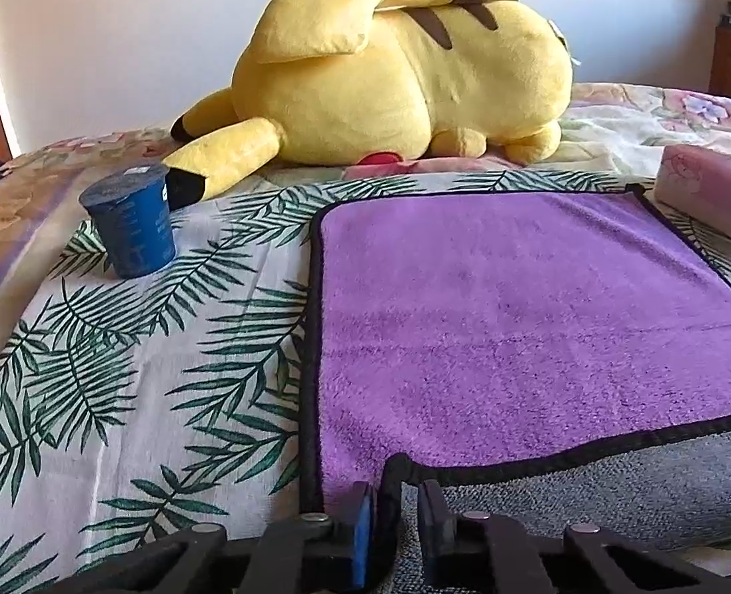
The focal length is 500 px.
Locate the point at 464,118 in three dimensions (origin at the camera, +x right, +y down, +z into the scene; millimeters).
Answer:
(106, -202, 522)

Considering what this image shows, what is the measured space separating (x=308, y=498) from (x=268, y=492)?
19 mm

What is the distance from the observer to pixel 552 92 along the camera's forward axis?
1.673 ft

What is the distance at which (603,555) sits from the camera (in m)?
0.072

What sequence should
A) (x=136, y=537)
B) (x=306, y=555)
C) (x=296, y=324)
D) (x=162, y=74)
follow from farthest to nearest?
1. (x=162, y=74)
2. (x=296, y=324)
3. (x=136, y=537)
4. (x=306, y=555)

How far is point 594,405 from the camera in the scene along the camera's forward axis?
0.206 metres

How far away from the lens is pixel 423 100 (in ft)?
1.662

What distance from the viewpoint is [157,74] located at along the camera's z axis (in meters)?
1.381

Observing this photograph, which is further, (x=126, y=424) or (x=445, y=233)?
(x=445, y=233)

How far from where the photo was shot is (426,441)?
0.196 meters

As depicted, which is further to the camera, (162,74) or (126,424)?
(162,74)

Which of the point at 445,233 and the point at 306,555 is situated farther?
the point at 445,233

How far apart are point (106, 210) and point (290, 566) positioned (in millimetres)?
300

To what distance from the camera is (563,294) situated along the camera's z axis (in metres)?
0.277

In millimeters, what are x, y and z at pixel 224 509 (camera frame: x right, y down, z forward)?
(-56, 80, 173)

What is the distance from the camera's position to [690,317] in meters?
0.255

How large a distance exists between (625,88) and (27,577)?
3.425ft

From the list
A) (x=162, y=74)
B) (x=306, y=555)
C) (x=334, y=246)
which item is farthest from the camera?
(x=162, y=74)

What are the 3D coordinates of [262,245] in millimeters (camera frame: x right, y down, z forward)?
(-74, -38, 352)

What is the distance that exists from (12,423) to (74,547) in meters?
0.107

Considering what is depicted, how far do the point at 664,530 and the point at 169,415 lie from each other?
22.1cm

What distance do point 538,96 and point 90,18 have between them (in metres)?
1.457

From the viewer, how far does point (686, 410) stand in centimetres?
19.8
